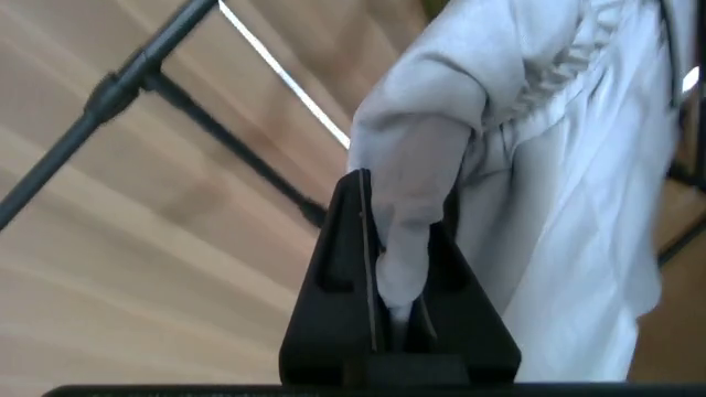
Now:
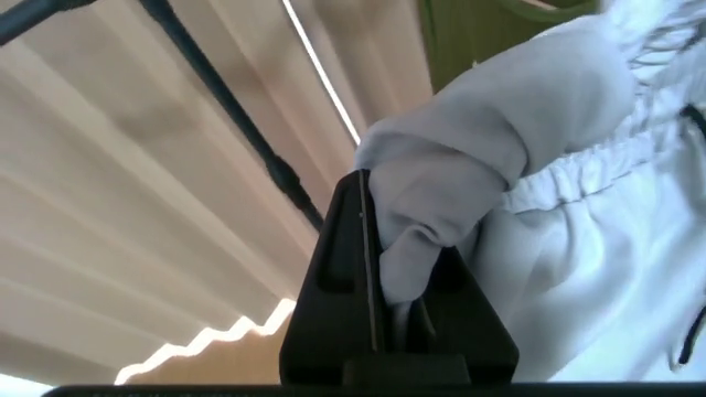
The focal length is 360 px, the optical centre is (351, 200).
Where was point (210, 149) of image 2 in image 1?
[242, 214]
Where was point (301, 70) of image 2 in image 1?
[305, 119]
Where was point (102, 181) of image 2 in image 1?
[153, 270]
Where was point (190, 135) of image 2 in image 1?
[221, 206]
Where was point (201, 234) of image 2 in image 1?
[252, 297]
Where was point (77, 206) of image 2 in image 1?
[137, 300]
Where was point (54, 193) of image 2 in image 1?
[115, 293]
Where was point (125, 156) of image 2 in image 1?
[169, 241]
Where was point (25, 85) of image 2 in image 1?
[76, 202]
